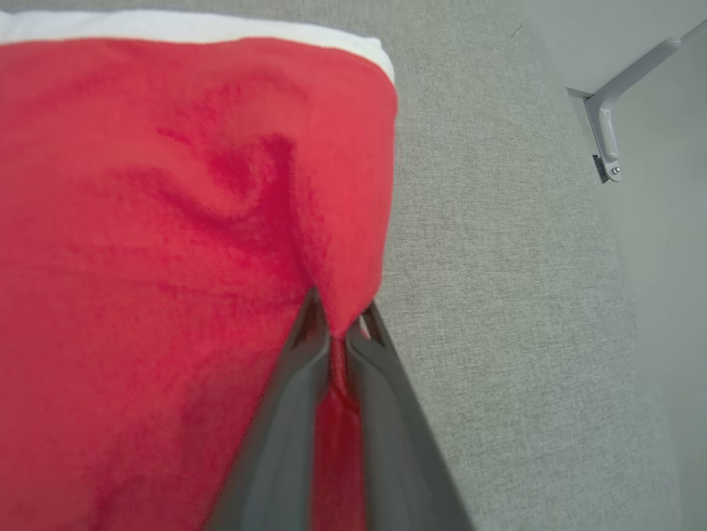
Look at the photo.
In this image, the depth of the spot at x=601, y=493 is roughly 19.4 centimeters.
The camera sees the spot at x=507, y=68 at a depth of 25.4 centimeters.
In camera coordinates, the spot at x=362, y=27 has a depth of 21.6 centimeters.
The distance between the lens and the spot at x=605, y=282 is 23.0 centimeters.
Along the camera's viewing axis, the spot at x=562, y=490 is 18.6 centimeters out.
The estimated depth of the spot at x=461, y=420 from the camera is 17.4 centimeters.
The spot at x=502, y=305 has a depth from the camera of 19.9 centimeters.
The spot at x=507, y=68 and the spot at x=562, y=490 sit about 25.7 centimeters from each other.
